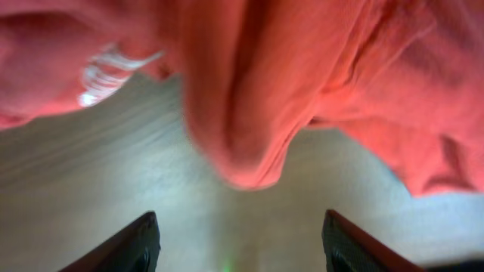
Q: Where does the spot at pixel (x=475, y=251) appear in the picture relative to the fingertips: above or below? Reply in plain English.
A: The spot at pixel (x=475, y=251) appears below the fingertips in the picture.
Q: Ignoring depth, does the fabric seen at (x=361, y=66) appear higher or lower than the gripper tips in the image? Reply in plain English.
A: The fabric seen at (x=361, y=66) is higher in the image.
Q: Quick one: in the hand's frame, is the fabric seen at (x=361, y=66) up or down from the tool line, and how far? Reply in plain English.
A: A correction of 2.0 in up.
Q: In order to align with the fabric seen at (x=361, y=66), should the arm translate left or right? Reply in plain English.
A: Confirmed: right.
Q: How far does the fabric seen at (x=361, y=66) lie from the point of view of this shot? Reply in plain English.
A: Maybe 4.3 in.
